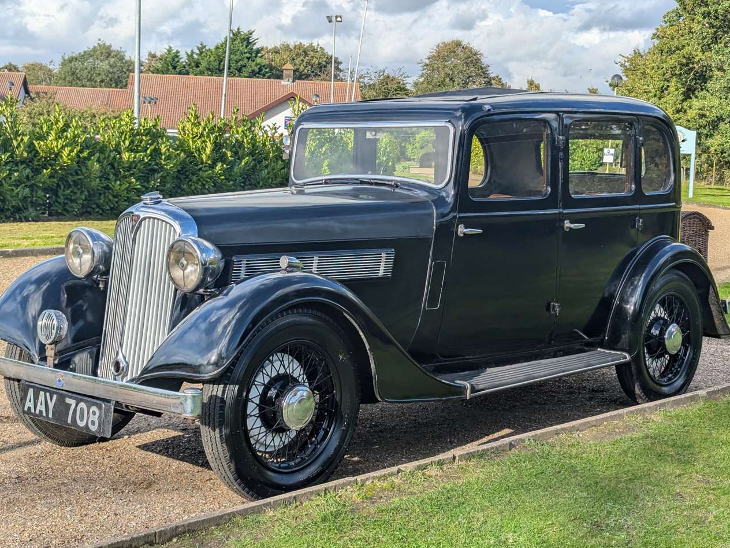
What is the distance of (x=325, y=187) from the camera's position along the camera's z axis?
5.69m

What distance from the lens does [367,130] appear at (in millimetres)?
5723

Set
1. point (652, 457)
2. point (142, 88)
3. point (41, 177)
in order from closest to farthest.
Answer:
point (652, 457)
point (41, 177)
point (142, 88)

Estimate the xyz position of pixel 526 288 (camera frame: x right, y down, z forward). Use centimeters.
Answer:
(101, 9, 565)

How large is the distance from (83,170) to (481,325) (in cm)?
1458

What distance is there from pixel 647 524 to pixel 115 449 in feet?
9.51

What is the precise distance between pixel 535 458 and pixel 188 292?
196cm

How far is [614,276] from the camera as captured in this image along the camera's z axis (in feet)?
20.2

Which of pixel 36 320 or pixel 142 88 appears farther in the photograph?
pixel 142 88

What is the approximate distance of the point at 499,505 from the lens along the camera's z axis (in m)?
4.07

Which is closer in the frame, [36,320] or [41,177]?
[36,320]

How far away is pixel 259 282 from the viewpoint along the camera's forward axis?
427cm

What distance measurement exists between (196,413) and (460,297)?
2002 millimetres

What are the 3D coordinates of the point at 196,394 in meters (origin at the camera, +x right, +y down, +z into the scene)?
(-0.72, 0.51, 3.88)

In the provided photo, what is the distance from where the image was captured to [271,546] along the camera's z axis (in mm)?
3583

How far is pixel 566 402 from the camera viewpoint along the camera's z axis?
6539mm

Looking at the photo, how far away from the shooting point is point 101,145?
18.4 metres

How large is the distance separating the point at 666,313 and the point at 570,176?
4.43 ft

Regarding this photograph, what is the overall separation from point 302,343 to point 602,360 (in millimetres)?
2328

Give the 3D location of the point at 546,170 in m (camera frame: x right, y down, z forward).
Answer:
(1.14, -0.65, 5.69)

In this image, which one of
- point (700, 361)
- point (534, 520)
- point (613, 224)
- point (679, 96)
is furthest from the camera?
point (679, 96)

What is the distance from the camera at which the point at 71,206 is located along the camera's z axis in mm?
18488
